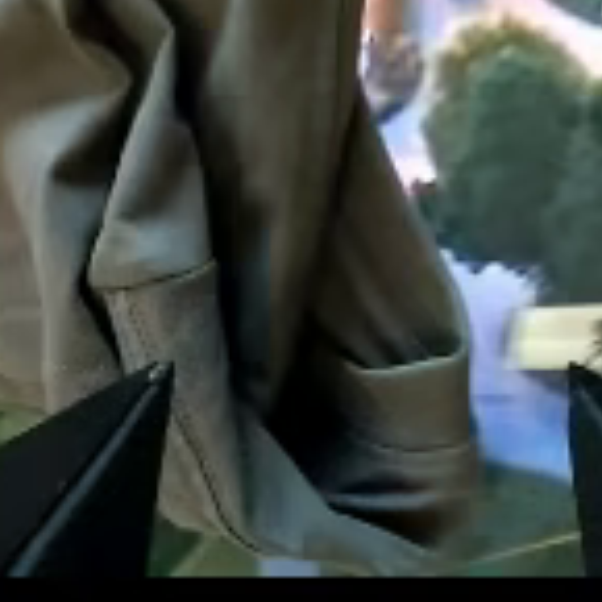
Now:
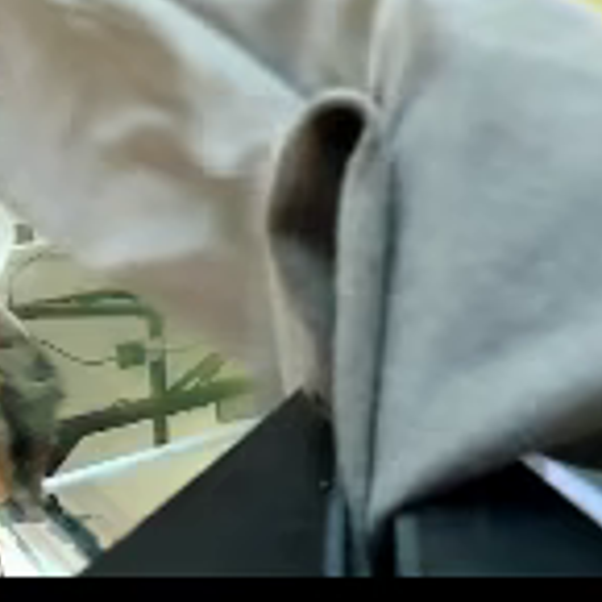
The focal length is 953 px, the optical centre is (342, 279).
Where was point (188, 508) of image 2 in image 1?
on the gripper
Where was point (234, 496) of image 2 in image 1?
on the gripper
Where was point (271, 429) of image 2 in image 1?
on the gripper
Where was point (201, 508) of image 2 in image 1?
on the gripper
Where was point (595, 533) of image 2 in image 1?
on the gripper
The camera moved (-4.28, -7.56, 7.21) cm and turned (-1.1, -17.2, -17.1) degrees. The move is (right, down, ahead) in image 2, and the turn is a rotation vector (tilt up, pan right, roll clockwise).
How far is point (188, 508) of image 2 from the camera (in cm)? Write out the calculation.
Same point in image 1: it moves with the camera, so can't triangulate
Estimated depth ~ 11.3 cm
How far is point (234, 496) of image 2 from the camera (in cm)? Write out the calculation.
Same point in image 1: it moves with the camera, so can't triangulate
Estimated depth ~ 11.3 cm
